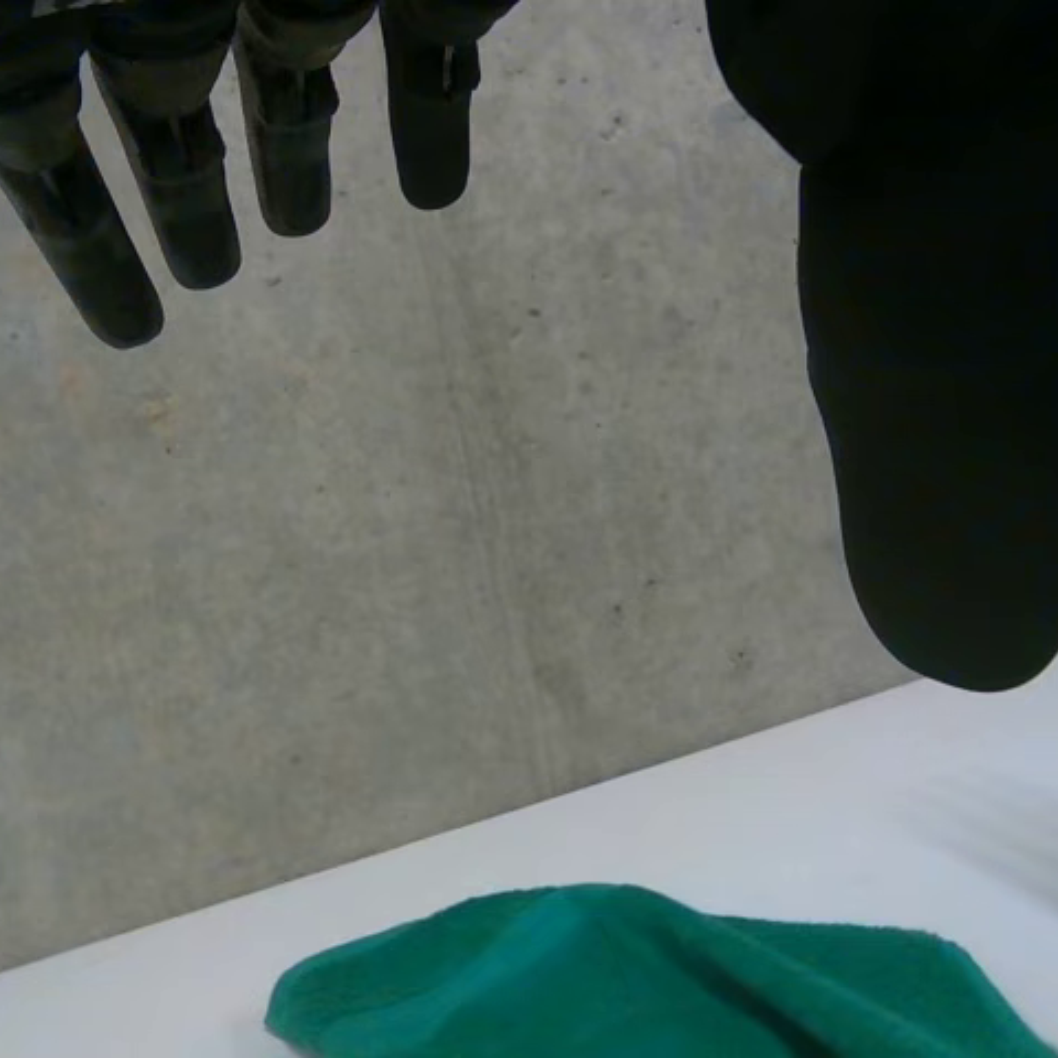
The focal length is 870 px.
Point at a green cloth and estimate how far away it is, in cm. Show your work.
Pixel: (585, 970)
Edges: (289, 972), (979, 972)
Size in the image = 979 − 289 = 690 px
True size ≈ 39.3 cm
Distance from the camera = focal length × true size ÷ size in the image = 870 × 39.3 ÷ 690 = 49.6 cm
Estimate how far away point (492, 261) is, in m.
0.731
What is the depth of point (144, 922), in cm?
70.8
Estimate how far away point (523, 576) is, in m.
0.759
